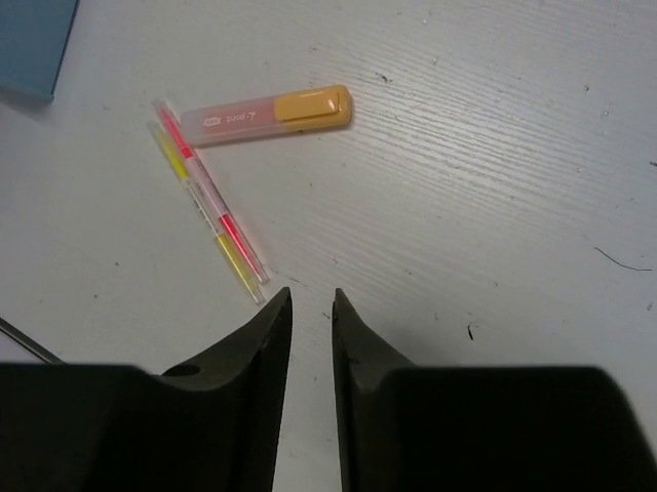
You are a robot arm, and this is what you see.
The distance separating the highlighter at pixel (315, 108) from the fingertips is 5 inches.
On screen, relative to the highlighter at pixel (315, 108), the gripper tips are lower.
